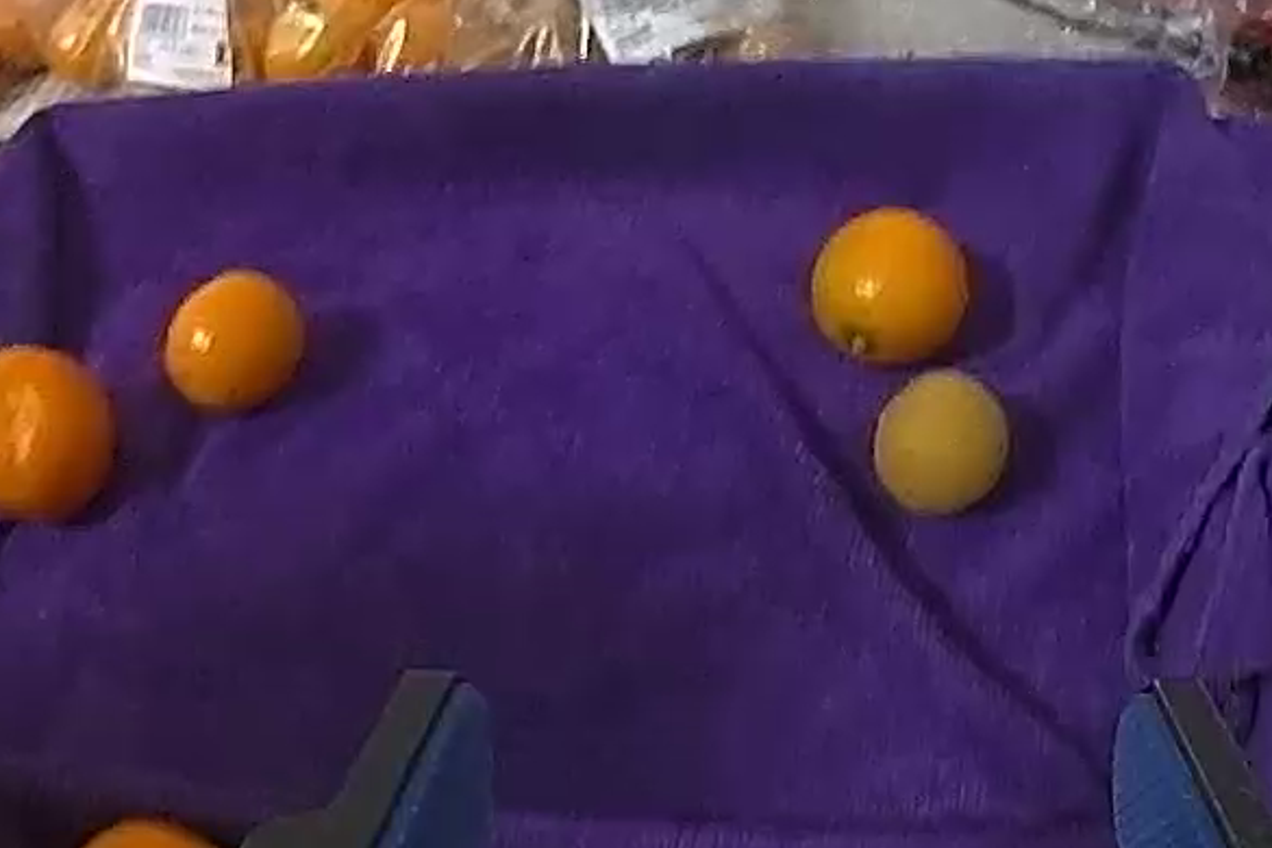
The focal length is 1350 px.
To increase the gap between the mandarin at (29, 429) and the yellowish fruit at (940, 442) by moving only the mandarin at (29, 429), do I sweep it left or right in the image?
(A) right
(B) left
(B) left

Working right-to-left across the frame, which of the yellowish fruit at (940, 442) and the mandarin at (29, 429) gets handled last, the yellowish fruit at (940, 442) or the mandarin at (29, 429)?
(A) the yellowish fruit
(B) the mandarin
(B) the mandarin

